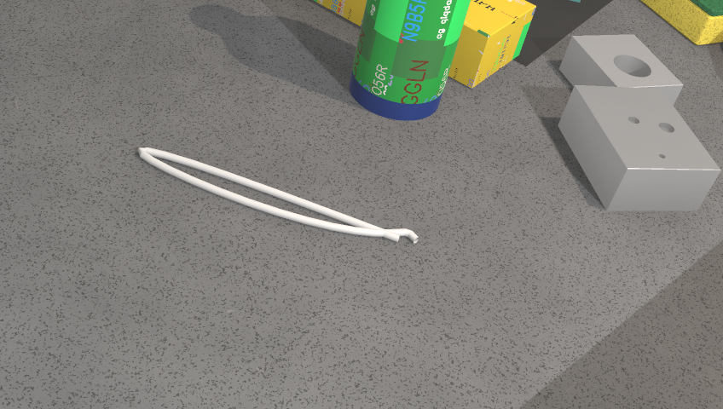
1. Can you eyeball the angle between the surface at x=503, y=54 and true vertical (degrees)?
0
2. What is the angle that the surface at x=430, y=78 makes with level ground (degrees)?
90
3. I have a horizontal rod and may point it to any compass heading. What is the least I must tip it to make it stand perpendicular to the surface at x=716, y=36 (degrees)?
0
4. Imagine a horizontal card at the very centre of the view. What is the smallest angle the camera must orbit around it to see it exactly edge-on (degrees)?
41
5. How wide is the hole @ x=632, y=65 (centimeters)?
3
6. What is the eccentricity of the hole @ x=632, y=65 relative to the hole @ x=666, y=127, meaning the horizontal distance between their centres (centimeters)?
9
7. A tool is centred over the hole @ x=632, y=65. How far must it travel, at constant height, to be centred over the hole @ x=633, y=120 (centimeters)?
9
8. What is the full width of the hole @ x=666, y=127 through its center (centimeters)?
1
